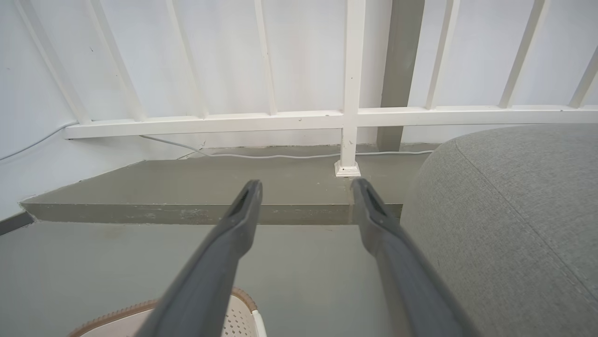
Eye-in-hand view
the spot at pixel column 216, row 108 range from camera (meters) ... 0.867
the raised grey concrete step seen at column 186, row 186 distance from lens (meters) ... 0.686
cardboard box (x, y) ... Not in view
